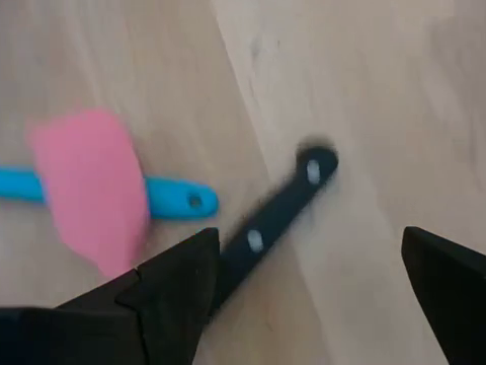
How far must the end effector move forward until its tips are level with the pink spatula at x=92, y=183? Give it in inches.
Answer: The pink spatula at x=92, y=183: 1.2 in.
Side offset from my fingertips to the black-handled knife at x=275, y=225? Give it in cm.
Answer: 1.2 cm to the left.
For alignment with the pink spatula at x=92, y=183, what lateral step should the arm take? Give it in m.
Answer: Just about 0.088 m to the left.
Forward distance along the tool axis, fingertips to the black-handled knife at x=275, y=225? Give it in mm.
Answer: Around 29 mm forward.
